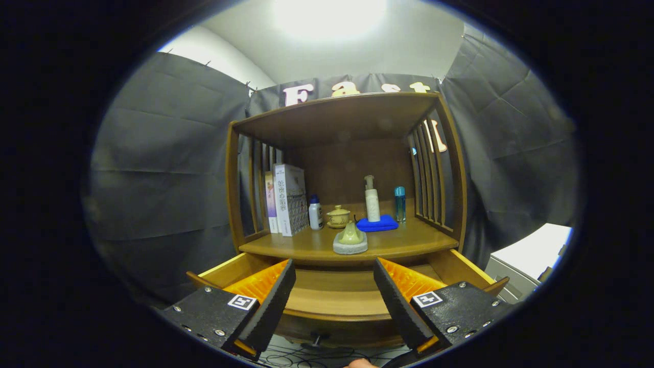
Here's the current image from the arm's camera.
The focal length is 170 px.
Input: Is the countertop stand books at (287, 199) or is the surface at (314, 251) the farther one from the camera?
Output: countertop stand books at (287, 199)
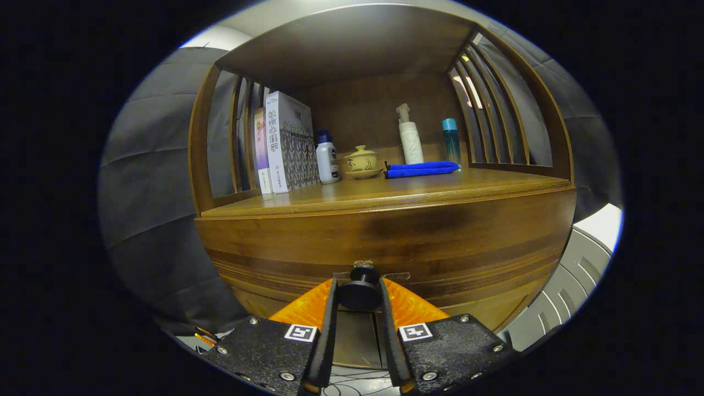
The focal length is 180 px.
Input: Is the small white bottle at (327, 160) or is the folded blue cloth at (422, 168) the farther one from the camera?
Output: small white bottle
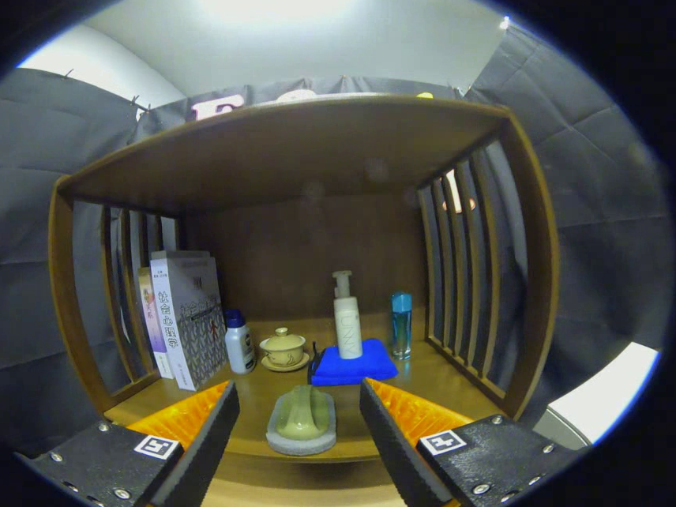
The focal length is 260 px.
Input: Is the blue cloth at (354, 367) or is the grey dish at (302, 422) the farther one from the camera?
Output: blue cloth
